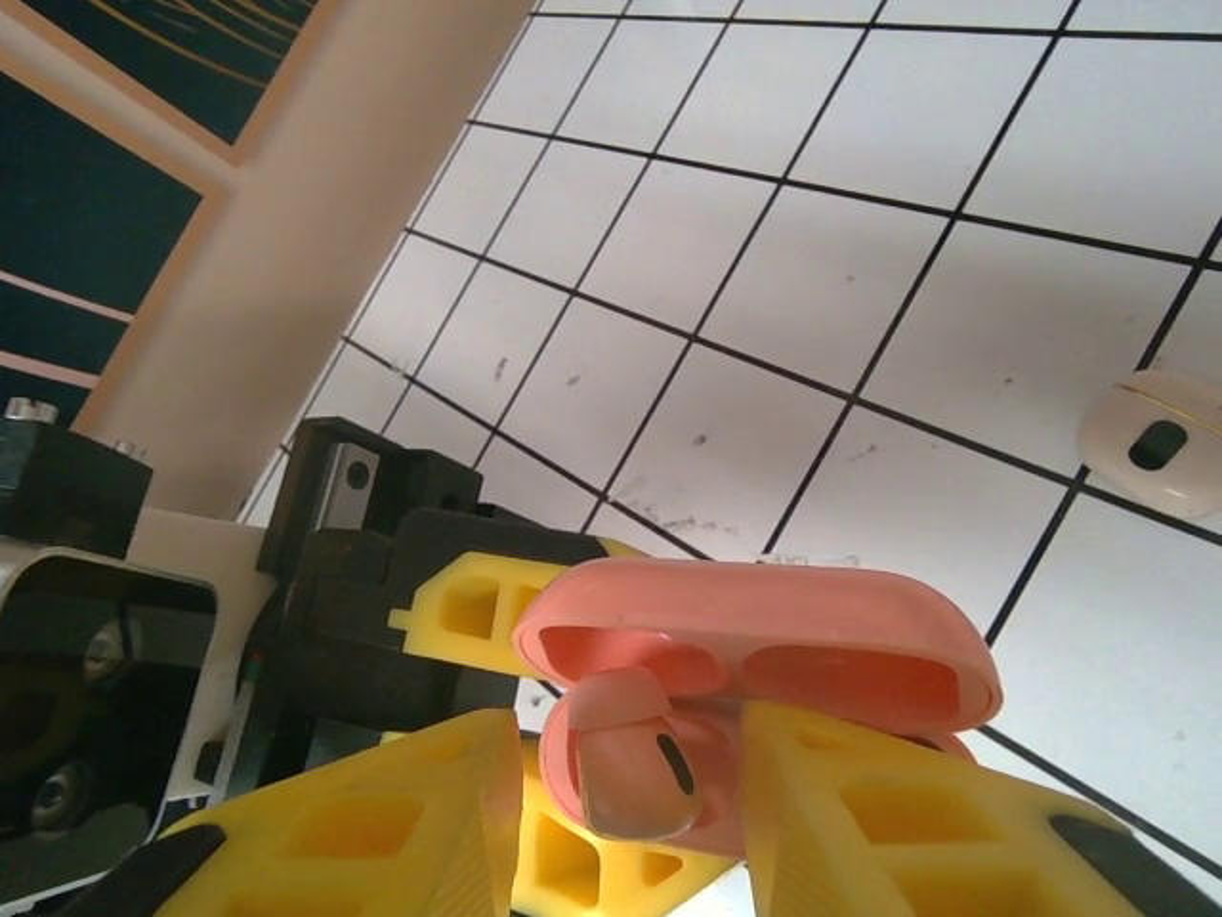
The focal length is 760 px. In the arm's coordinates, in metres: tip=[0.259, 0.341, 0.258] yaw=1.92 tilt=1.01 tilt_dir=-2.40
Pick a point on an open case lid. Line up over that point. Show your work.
Open case lid: pixel (764, 652)
Going straight down, the gripper lands at: (652, 748)
Offset right in the picture ~ 0.015 m
Offset up in the picture ~ 0.012 m
Picture right, in the arm's axes = (cos(yaw), sin(yaw)) = (cos(1.92), sin(1.92)) = (-0.342, 0.940)
Picture up, in the arm's axes = (-sin(yaw), cos(yaw)) = (-0.940, -0.342)
Move = offset right * picture right + offset up * picture up = 0.015 * (-0.342, 0.940) + 0.012 * (-0.940, -0.342) = (-0.016, 0.010) m
Goal = tip + move = (0.259, 0.341) + (-0.016, 0.010) = (0.243, 0.351) m
Distance to move = sqrt((-0.016)**2 + 0.010**2) = 0.019 m
Lined up before moving (within 0.02 m)? 0.019 < 0.02, so yes
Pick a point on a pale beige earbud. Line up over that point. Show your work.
Pale beige earbud: pixel (1156, 446)
Going straight down, the gripper lands at: (652, 748)
Offset right in the picture ~ 0.088 m
Offset up in the picture ~ 0.107 m
Picture right, in the arm's axes = (cos(yaw), sin(yaw)) = (cos(1.92), sin(1.92)) = (-0.342, 0.940)
Picture up, in the arm's axes = (-sin(yaw), cos(yaw)) = (-0.940, -0.342)
Move = offset right * picture right + offset up * picture up = 0.088 * (-0.342, 0.940) + 0.107 * (-0.940, -0.342) = (-0.131, 0.046) m
Goal = tip + move = (0.259, 0.341) + (-0.131, 0.046) = (0.128, 0.387) m
Distance to move = sqrt((-0.131)**2 + 0.046**2) = 0.139 m
Lined up before moving (within 0.02 m)? 0.139 >= 0.02, so no
